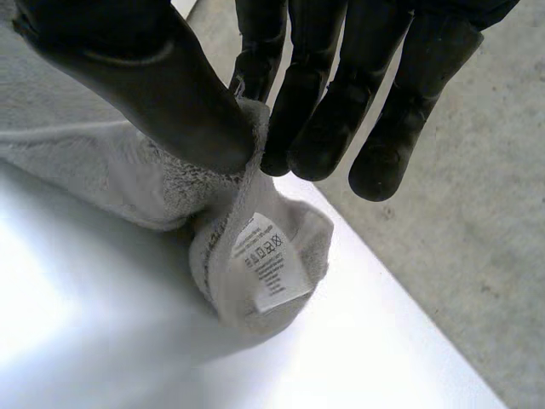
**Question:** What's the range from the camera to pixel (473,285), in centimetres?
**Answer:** 55.9cm

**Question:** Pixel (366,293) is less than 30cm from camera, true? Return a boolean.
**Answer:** false

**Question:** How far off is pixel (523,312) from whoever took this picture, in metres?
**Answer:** 0.521m

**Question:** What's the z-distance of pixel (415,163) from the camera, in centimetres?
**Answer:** 61.3cm

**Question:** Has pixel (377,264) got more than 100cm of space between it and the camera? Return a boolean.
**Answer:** false

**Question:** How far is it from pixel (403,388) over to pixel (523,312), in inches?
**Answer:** 9.7in

